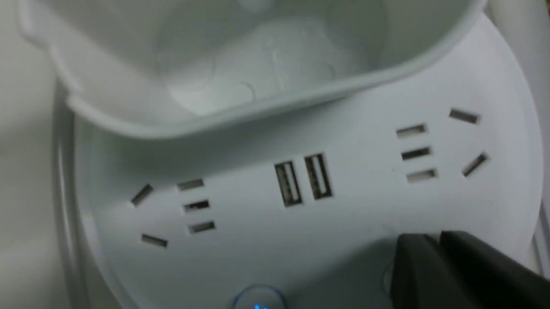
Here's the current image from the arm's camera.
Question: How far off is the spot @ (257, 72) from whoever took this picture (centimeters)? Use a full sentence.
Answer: The distance from the camera to the spot @ (257, 72) is 12.2 centimeters.

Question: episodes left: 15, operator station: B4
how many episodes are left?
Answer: There are 15 episodes left.

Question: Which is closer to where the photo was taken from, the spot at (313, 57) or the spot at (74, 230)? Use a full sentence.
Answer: Out of the spot at (313, 57) and the spot at (74, 230), closest to the camera is the spot at (313, 57).

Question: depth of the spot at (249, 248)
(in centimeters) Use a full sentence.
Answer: The photo places the spot at (249, 248) at a depth of 12.2 centimeters.

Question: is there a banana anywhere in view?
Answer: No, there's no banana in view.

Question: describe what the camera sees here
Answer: A pale plastic tub sits over a round white surface with dark slots cut in it, with a black gripper part at the bottom right and a bit of blue at the bottom edge.

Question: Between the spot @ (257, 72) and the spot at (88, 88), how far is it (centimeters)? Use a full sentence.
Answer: The distance of the spot at (88, 88) from the spot @ (257, 72) is about 5.7 centimeters.

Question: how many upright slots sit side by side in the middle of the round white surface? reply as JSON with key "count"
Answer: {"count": 2}

